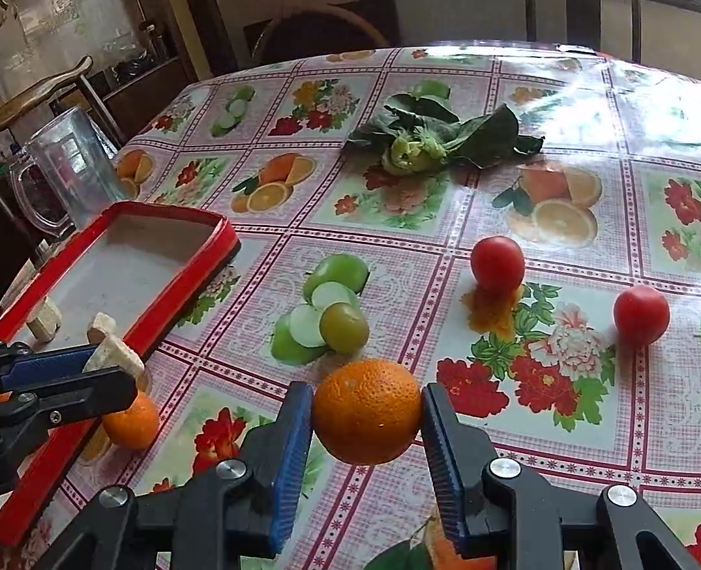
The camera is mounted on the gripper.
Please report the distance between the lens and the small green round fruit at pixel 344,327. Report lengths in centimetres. 20.5
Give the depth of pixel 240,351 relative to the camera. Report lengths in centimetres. 23.6
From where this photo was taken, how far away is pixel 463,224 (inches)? 10.5
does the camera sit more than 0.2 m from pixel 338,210 yep
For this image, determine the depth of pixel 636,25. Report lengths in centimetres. 81.2
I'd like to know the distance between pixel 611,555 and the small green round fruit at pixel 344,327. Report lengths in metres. 0.166
